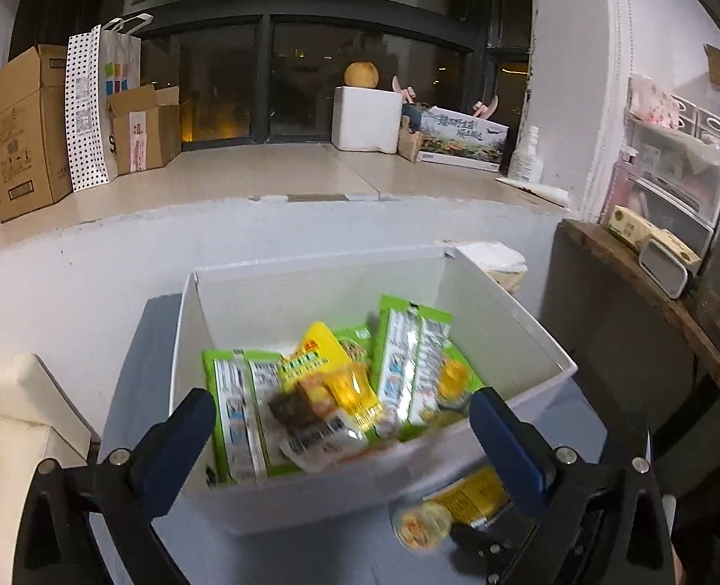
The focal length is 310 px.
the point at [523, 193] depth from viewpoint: 66.4 cm.
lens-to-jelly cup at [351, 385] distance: 24.7 cm.
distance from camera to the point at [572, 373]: 19.7 cm.
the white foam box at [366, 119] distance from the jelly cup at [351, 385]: 69.6 cm.
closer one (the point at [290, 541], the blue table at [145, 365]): The point at [290, 541].
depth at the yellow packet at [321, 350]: 29.7 cm.
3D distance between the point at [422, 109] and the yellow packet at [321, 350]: 66.8 cm.
